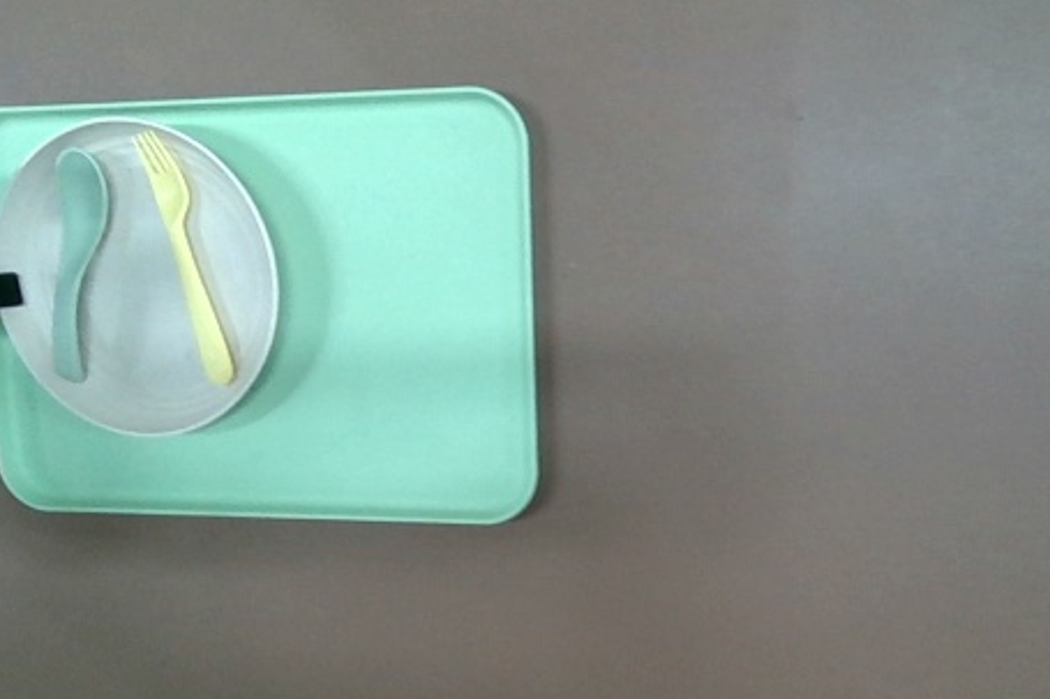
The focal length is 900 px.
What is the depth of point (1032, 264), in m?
0.507
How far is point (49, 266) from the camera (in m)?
0.574
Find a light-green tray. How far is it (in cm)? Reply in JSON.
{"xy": [388, 409], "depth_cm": 57.6}
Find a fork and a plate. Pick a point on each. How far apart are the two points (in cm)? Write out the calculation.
Fork: at (169, 183), depth ~ 56.3 cm
Plate: at (148, 386), depth ~ 59.5 cm
Gap in the image plane ~ 13.1 cm
Depth gap = 59.5 - 56.3 = 3.2 cm
Straight-line distance = sqrt(gap in the image plane**2 + depth gap**2) = sqrt(13.1**2 + 3.2**2) = 13.5 cm
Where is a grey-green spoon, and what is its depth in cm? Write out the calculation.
Pixel: (81, 178)
Opposite edges: (78, 381), (82, 151)
Size in the image = sqrt((82 - 78)**2 + (381 - 151)**2) = 230 px
Actual size ~ 15.0 cm
Distance from the camera = focal length * actual size / size in the image = 900 * 15.0 / 230 = 58.7 cm
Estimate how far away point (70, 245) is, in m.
0.572
